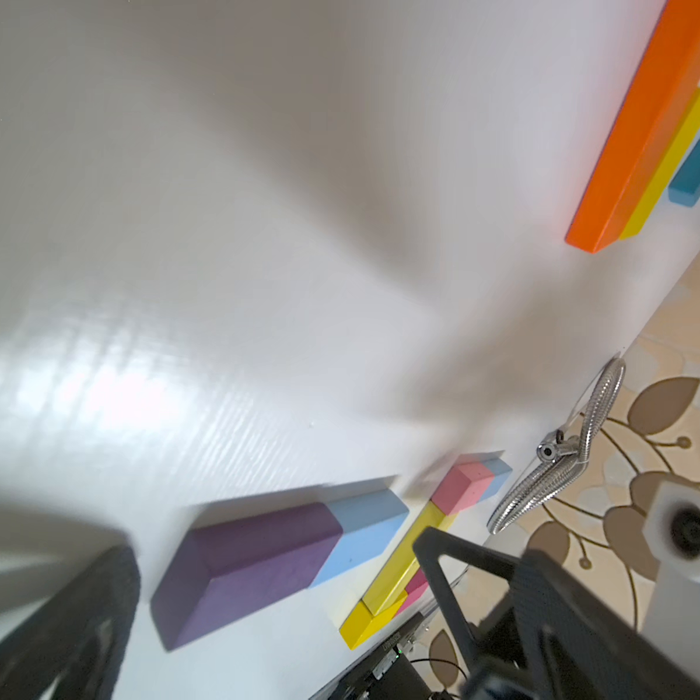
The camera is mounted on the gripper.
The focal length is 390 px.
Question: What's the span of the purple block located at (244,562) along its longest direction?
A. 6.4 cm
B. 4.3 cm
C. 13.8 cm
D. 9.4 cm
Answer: A

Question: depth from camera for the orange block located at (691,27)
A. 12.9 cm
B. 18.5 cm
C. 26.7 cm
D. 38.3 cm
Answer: A

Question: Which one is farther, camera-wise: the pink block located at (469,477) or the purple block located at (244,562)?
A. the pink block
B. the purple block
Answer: A

